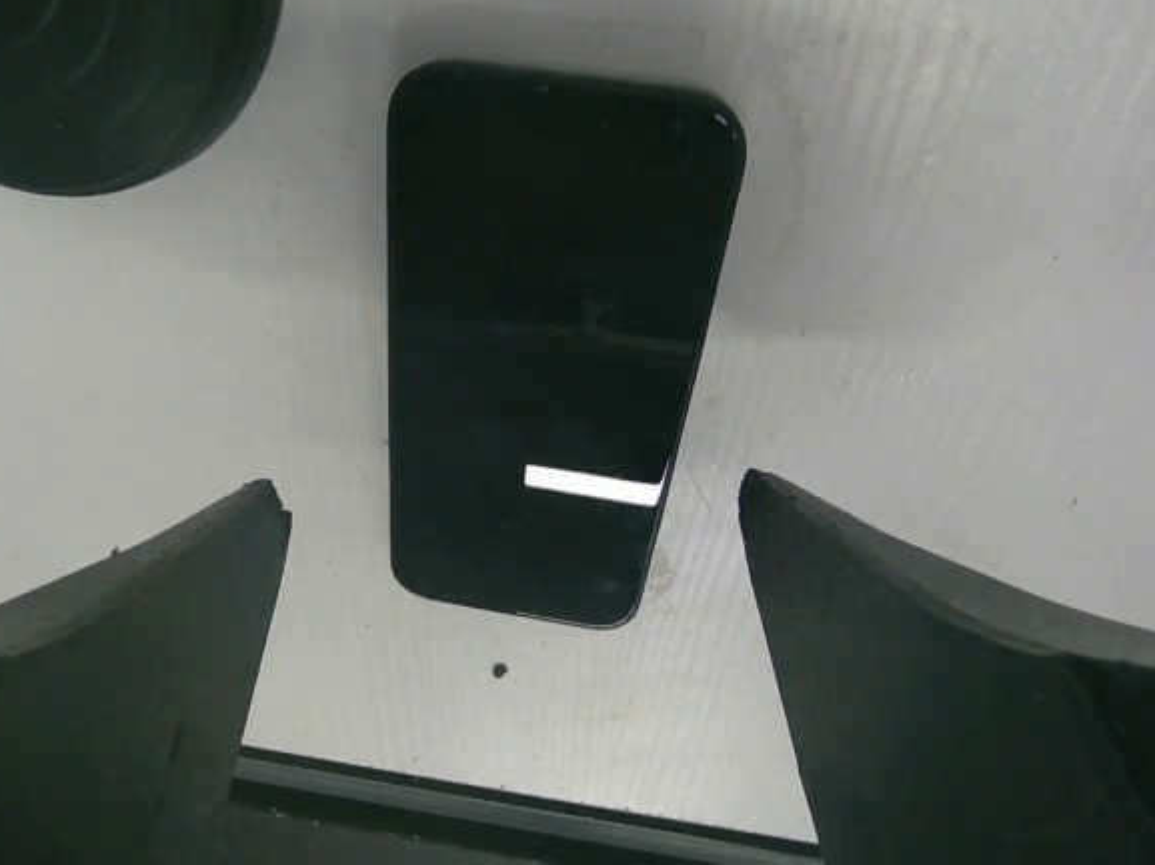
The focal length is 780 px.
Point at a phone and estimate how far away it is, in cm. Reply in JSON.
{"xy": [563, 203], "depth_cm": 16.0}
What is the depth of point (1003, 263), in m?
0.161
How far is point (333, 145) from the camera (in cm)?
16.8
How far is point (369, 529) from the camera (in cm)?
22.4
